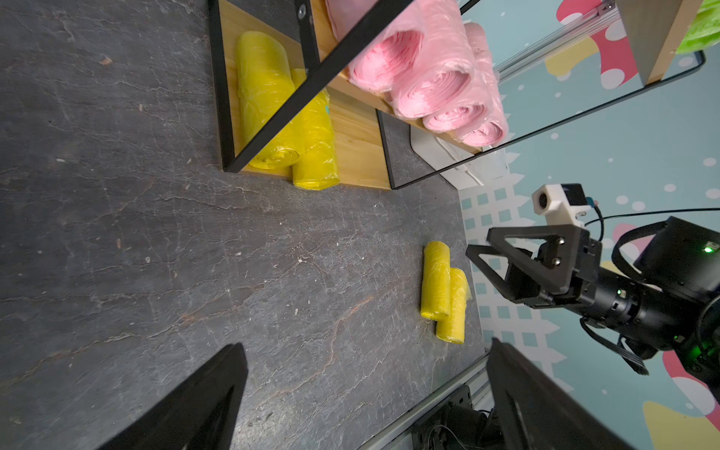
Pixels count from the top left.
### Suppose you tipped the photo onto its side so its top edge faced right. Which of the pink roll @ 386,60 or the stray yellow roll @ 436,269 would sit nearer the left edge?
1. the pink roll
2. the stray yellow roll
2. the stray yellow roll

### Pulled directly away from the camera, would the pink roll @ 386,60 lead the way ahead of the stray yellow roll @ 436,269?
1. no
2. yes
1. no

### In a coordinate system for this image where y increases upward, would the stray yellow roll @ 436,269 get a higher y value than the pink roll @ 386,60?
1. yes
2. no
2. no

